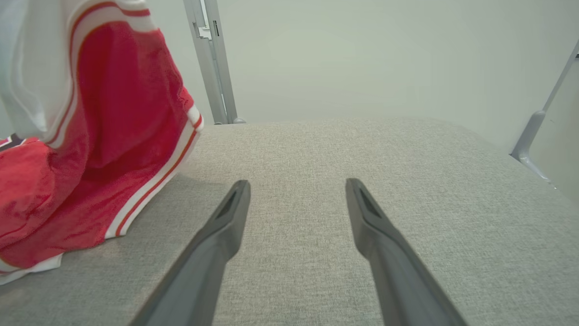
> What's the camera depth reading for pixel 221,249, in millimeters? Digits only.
76
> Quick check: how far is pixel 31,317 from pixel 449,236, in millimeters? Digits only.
331
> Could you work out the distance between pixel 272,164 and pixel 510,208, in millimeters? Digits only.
254
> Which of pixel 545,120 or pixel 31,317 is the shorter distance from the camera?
pixel 31,317
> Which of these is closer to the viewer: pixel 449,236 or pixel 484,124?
pixel 449,236
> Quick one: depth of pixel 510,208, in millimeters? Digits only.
233
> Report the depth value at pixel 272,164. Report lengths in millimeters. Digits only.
297
